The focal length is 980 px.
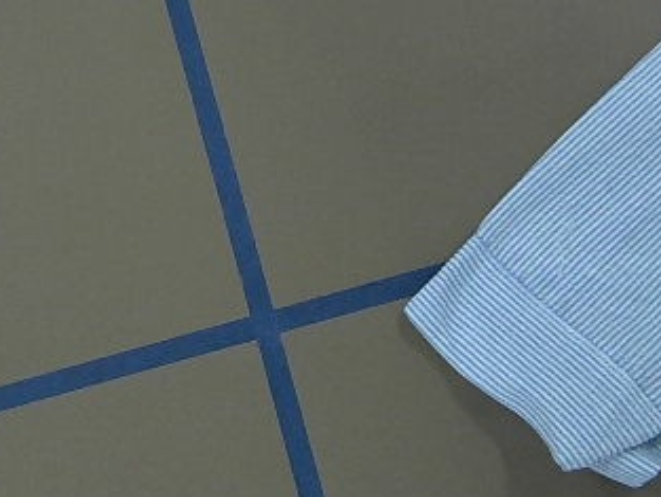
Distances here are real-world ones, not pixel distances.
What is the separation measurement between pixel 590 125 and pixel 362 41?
4.02 inches

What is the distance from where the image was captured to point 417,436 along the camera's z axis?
1.336 ft

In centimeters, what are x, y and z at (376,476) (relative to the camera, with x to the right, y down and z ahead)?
(1.8, 9.2, 40.6)

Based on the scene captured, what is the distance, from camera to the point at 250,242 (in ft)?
1.357

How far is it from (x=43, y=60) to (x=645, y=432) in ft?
0.952

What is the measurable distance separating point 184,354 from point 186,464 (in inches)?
1.74

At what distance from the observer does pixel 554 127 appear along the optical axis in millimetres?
419

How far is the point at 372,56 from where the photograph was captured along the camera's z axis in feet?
1.381

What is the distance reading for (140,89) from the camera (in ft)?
1.374

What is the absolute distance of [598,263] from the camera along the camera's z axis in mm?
408

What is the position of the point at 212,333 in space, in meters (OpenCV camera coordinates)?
(-0.049, 0.035, 0.410)

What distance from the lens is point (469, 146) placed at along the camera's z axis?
41.7 cm

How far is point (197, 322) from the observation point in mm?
410

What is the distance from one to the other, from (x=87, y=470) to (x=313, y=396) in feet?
0.319

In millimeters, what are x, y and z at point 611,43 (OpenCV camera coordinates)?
(120, -88, 422)

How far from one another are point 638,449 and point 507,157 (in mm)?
126

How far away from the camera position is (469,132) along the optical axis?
41.8 cm

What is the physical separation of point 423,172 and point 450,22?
67 millimetres
